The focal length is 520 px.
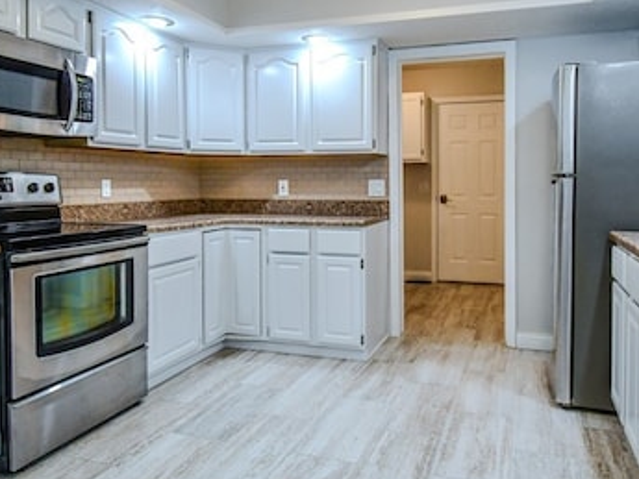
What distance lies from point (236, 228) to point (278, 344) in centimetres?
82

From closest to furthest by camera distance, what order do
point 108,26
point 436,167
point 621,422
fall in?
point 621,422, point 108,26, point 436,167

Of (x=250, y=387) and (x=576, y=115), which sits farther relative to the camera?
(x=250, y=387)

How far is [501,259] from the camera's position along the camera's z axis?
17.9ft

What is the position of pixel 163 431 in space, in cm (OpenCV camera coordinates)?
(-68, 85, 254)

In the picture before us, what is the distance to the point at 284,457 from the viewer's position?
2262mm

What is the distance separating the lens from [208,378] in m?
3.16

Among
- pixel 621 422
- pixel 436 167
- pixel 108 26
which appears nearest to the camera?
pixel 621 422

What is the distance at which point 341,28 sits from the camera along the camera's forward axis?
313cm

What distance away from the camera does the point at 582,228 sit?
2384mm

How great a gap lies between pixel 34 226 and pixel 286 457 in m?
1.57

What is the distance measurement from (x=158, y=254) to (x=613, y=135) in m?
2.42

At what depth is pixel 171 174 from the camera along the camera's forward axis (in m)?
3.94

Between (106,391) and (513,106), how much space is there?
288 cm

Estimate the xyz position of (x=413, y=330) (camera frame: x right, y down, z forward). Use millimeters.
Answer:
(741, 678, 4004)

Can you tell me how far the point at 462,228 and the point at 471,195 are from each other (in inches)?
15.1

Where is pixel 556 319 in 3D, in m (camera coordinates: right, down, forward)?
(1.20, 0.40, 2.56)

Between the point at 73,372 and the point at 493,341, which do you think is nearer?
the point at 73,372

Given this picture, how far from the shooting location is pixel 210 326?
342 centimetres

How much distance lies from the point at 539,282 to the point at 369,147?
57.9 inches

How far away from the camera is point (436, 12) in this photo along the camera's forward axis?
2827 millimetres

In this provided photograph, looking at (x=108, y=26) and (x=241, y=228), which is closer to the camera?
(x=108, y=26)

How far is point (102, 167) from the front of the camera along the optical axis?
3.32m
